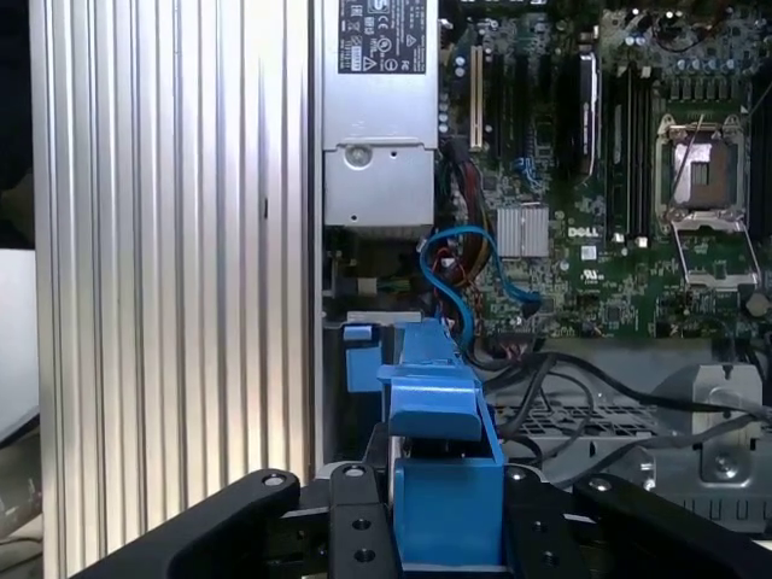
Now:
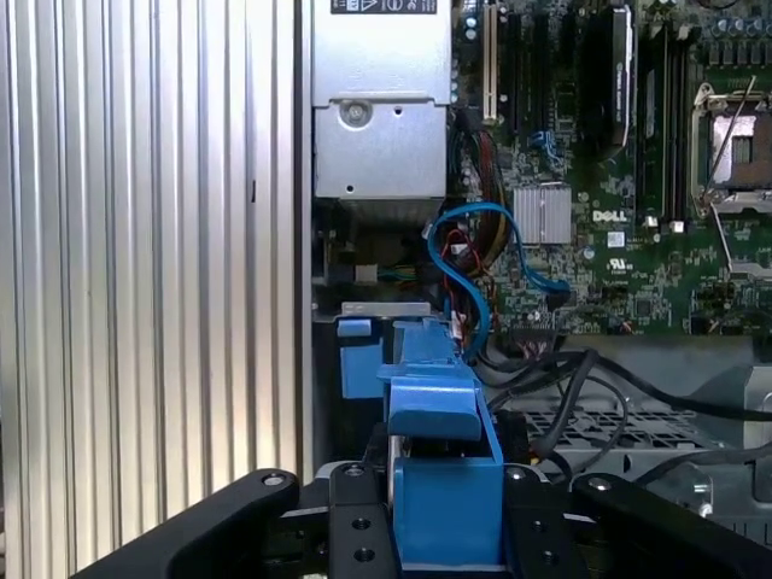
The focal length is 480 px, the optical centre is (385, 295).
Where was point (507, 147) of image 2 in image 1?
[492, 171]
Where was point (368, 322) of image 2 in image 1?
[369, 328]
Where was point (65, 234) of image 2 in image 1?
[97, 247]
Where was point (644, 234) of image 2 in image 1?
[614, 248]
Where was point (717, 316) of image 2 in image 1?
[678, 321]
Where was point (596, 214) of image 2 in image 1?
[571, 230]
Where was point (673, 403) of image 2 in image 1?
[641, 399]
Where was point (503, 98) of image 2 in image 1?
[488, 128]
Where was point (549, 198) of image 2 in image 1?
[529, 216]
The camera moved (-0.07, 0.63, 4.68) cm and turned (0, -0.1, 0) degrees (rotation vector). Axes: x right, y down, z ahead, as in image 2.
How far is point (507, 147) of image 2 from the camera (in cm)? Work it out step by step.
Match in image 1: (492, 171)
Lens distortion: small
With the camera's turn undone = (492, 171) rotated by (0, 0.1, 0) degrees = (493, 171)
Parallax in y = 171 − 147 = 24 px
Pixels from centre = 171 − 295 = -124 px
Depth = (focal length × move down − pixels from centre × move ahead) ÷ parallax = (480 × 0.63 − (-124) × 4.68) ÷ 24 = (302.4 − (-580.32)) ÷ 24 = 882.72 ÷ 24 = 36.8 cm
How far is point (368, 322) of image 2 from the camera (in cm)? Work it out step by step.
Match in image 1: (369, 328)
Lens distortion: small
With the camera's turn undone = (369, 328) rotated by (0, 0.1, 0) degrees = (370, 328)
Parallax in y = 328 − 322 = 6 px, too small to triangulate
Depth ≈ 23.5 cm
